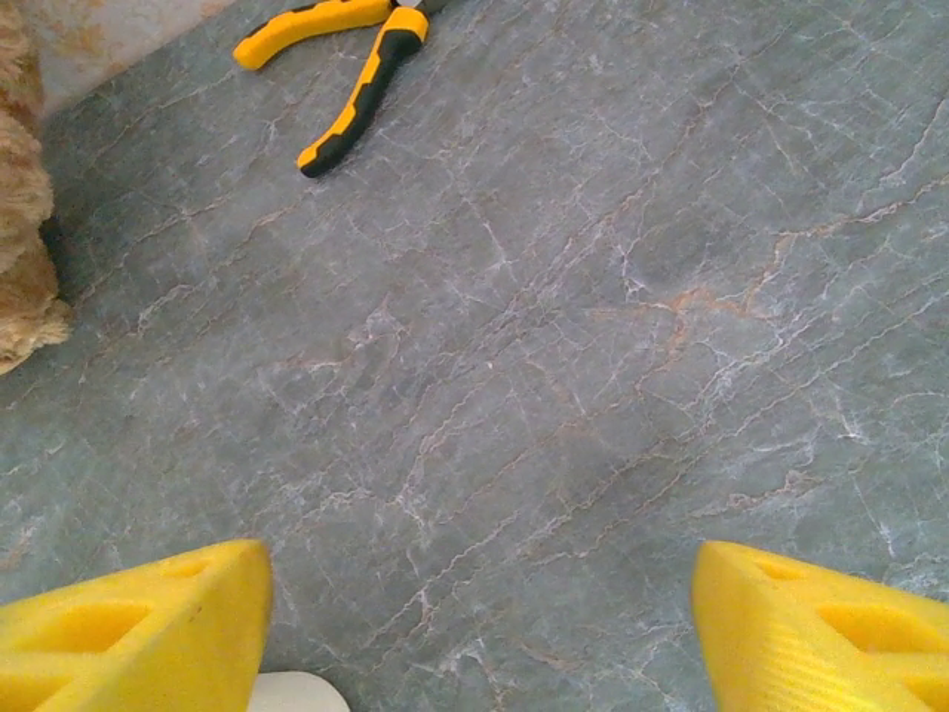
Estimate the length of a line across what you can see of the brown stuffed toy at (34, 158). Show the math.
Physical size ≈ 15.3 cm
Edge pixels: (34, 49), (34, 349)
Size in pixels = 349 - 49 = 300 px
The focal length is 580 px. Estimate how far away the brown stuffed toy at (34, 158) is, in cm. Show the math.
Distance = focal length * physical size / size in pixels = 580 * 15.3 / 300 = 29.6 cm
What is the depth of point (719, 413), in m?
0.238
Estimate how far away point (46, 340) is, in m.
0.320
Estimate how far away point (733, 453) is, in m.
0.235
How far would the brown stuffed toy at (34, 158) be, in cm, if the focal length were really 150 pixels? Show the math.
Distance = focal length * physical size / size in pixels = 150 * 15.3 / 300 = 7.7 cm
